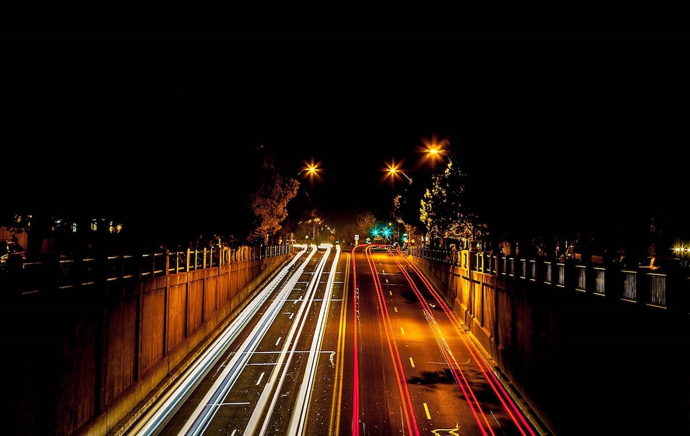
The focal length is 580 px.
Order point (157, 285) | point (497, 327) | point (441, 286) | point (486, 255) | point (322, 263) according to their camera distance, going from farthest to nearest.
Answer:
point (322, 263) > point (441, 286) > point (486, 255) > point (497, 327) > point (157, 285)

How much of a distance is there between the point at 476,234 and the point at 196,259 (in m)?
28.1

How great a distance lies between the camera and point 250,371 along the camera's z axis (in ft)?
74.8

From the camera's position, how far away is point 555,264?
16.5 metres

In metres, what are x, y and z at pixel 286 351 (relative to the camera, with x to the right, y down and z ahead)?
(-2.67, 6.06, 26.36)

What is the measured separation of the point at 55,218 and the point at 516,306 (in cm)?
2276

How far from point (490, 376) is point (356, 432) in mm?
8243

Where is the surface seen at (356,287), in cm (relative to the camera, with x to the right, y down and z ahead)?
(94, 585, 4875)

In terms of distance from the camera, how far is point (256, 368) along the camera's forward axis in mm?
23297

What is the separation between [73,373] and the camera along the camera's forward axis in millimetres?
13031

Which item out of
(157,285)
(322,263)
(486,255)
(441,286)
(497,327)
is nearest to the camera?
(157,285)

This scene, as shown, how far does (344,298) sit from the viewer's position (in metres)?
42.8

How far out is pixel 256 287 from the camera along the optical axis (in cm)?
4622

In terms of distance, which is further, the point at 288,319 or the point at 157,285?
the point at 288,319

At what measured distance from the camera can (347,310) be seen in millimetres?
37594

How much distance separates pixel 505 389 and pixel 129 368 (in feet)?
41.3

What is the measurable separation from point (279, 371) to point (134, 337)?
6.88 meters

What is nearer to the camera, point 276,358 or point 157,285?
point 157,285

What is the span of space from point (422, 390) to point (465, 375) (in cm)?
288

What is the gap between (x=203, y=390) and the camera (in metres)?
20.2

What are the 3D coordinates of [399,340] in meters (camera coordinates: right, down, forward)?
(2.69, 6.04, 28.77)

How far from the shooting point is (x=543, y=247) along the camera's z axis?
1681 inches

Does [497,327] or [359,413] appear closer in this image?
[359,413]
